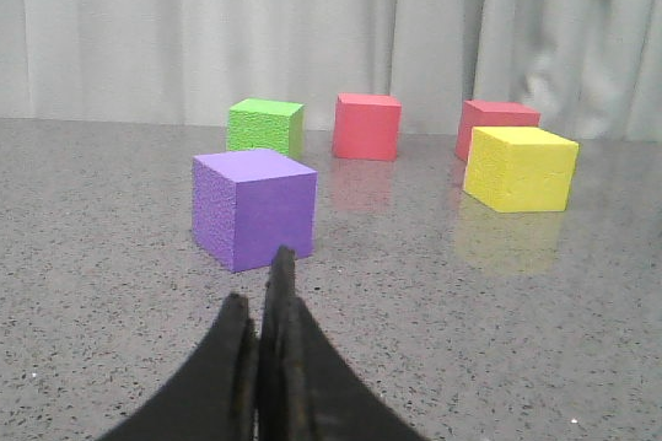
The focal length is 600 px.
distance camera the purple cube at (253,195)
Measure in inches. That's 14.1 in.
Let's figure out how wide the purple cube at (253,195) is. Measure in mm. Maybe 81 mm.
